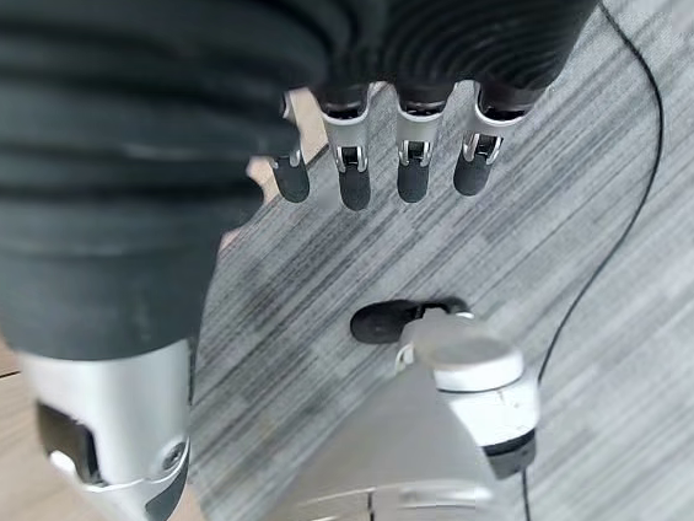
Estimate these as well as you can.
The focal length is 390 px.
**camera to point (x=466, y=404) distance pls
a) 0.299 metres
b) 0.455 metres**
a) 0.299 metres

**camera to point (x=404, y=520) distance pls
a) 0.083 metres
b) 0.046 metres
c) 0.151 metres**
c) 0.151 metres

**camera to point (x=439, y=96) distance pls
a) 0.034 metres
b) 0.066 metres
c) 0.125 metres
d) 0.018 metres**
c) 0.125 metres

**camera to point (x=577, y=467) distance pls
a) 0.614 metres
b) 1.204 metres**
a) 0.614 metres

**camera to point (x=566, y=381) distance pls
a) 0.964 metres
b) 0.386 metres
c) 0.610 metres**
c) 0.610 metres

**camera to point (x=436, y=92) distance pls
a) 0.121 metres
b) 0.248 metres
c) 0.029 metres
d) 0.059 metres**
a) 0.121 metres

